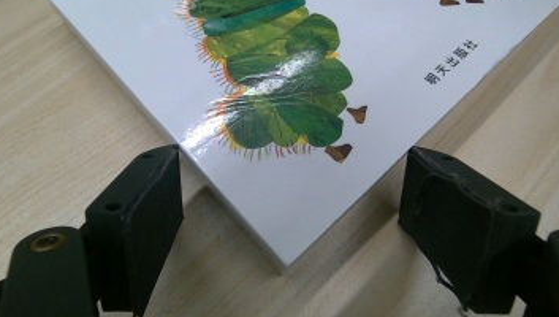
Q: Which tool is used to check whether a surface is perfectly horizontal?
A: A spirit level
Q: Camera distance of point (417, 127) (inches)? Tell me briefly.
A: Estimated at 4.0 inches.
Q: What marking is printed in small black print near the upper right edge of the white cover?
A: It is a short line of Chinese characters.
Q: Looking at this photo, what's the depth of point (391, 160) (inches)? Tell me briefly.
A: That's 3.8 inches.
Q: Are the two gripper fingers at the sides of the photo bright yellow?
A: No, the two gripper fingers are black.
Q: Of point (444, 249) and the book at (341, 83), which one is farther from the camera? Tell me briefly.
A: The book at (341, 83) is farther.
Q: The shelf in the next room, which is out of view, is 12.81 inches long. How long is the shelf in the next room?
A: 12.81 inches
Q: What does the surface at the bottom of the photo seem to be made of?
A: It seems to be made of light wood or a wood-look laminate.
